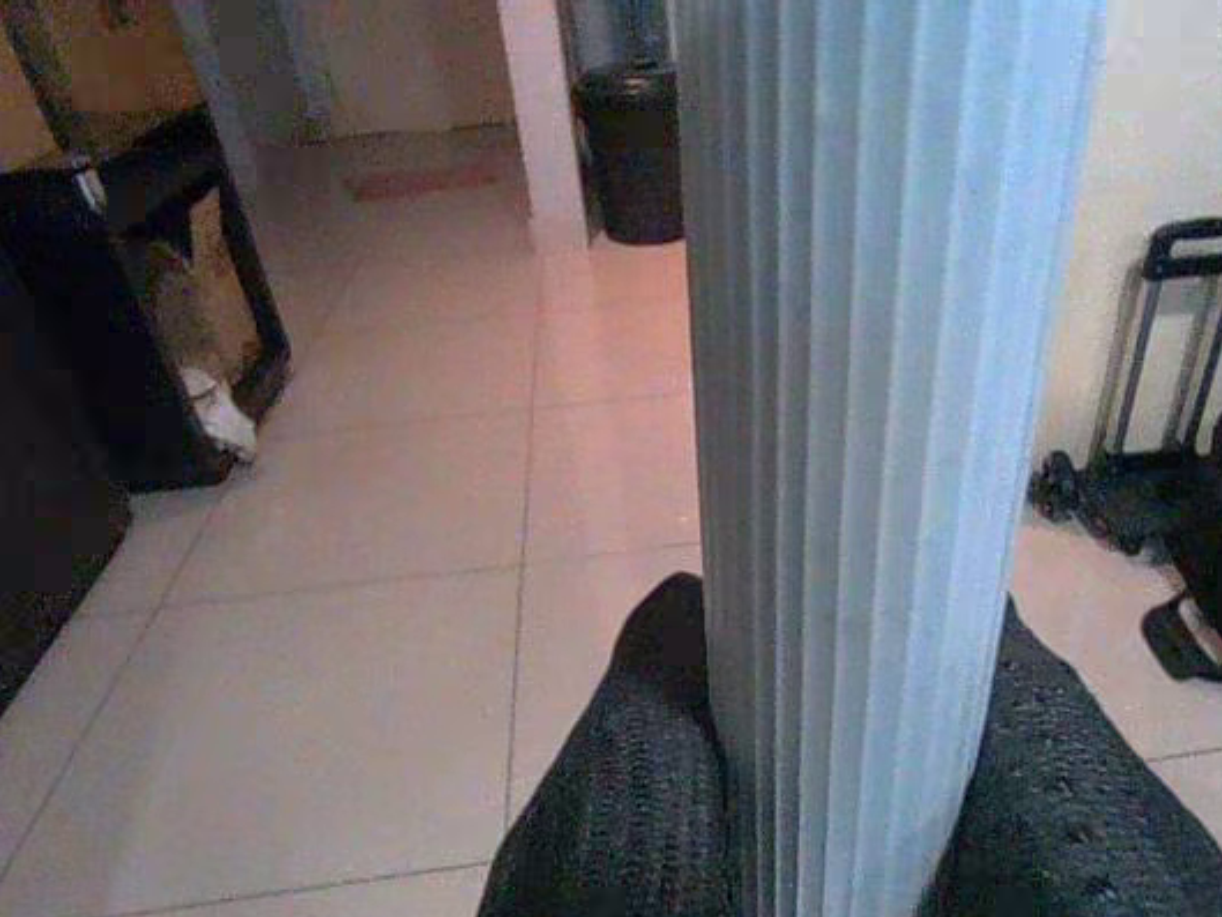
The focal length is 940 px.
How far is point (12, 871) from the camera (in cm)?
99.2
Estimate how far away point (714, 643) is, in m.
0.07
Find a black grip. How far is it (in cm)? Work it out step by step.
Position in the image: (1160, 266)
Endpoints: (1197, 221), (1202, 276)
Apparent span = sqrt((1202 - 1197)**2 + (276 - 221)**2) = 55 px
True span ~ 7.3 cm
Distance from the camera = focal length * true span / apparent span = 940 * 7.3 / 55 = 124.8 cm
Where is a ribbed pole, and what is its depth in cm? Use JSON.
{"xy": [862, 509], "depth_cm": 5.8}
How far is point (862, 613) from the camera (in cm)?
6.1
